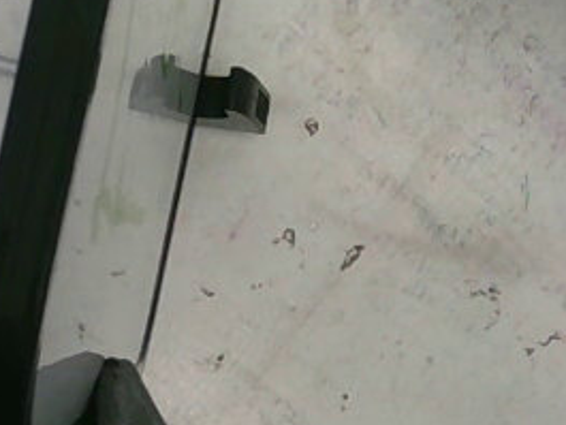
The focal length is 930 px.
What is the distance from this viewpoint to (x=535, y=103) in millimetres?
338

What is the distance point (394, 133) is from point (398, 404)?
8.9 centimetres

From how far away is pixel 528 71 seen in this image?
337mm

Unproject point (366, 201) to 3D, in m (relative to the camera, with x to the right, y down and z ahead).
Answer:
(0.026, -0.003, 0.312)

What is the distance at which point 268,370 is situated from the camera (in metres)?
0.296

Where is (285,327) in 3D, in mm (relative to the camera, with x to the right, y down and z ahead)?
(0, 37, 299)

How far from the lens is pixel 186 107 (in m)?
0.285

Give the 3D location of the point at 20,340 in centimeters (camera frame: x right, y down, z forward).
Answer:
(-2.5, 1.2, 8.6)

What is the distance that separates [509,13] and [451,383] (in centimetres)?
12.5

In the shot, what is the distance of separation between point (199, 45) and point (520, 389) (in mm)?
159

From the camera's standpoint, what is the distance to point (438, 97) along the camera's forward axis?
32.3 centimetres

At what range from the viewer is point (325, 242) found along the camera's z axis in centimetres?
30.5

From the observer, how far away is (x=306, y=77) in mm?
305

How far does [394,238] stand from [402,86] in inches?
1.95

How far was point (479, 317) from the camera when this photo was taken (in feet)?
1.071

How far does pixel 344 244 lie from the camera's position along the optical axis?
1.011ft
